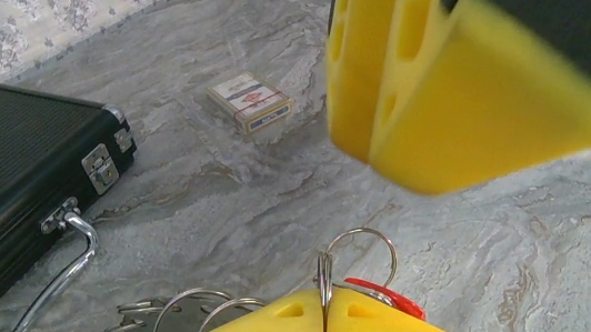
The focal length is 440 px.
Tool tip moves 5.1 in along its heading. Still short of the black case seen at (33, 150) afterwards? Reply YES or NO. YES
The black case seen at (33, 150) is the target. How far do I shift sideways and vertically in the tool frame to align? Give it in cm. Move the gripper 22.9 cm left and 7.6 cm down.
